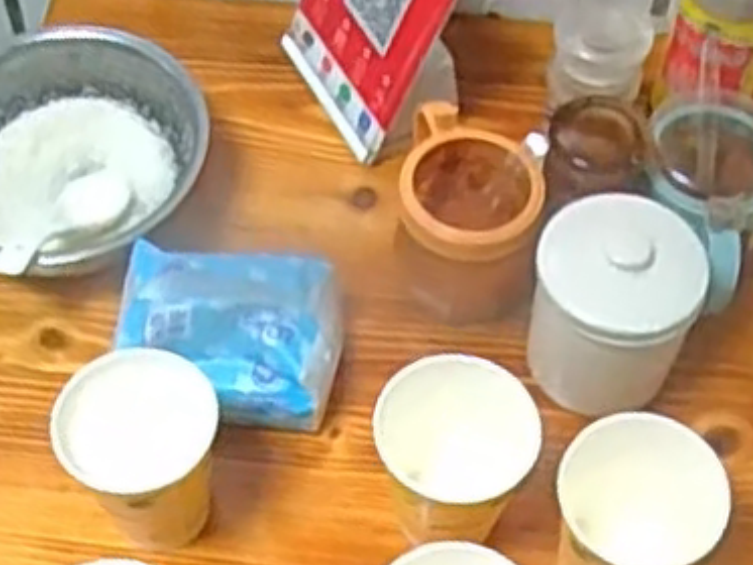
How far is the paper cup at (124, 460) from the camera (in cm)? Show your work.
Endpoints: (148, 348), (148, 548)
True size ≈ 10.3 cm
Apparent size = 548 − 348 = 200 px
Focal length ≈ 1280 px
Distance from the camera = focal length × true size / apparent size = 1280 × 10.3 / 200 = 65.9 cm
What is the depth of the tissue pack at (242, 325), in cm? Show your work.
Endpoints: (113, 340), (343, 338)
True size ≈ 13.1 cm
Apparent size = √((343 − 113)² + (340 − 338)²) = 230 px
Distance from the camera = focal length × true size / apparent size = 1280 × 13.1 / 230 = 72.9 cm
